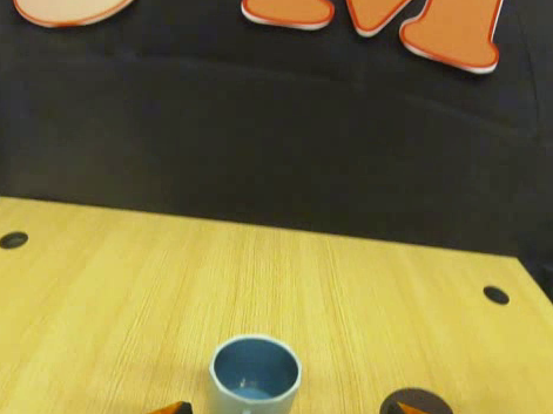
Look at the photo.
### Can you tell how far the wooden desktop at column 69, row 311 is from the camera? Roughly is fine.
I'd estimate 0.39 m.

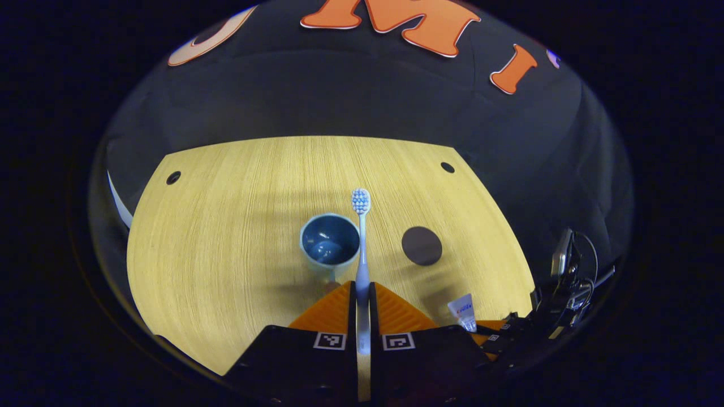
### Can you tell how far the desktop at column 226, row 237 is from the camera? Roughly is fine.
I'd estimate 0.27 m.

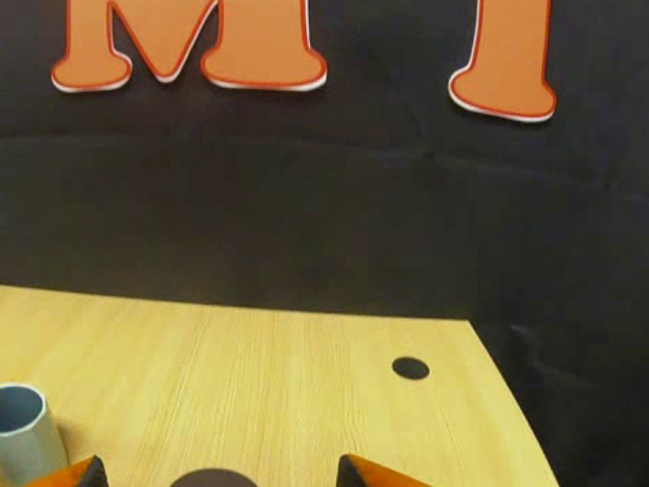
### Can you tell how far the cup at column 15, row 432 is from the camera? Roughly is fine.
I'd estimate 0.25 m.

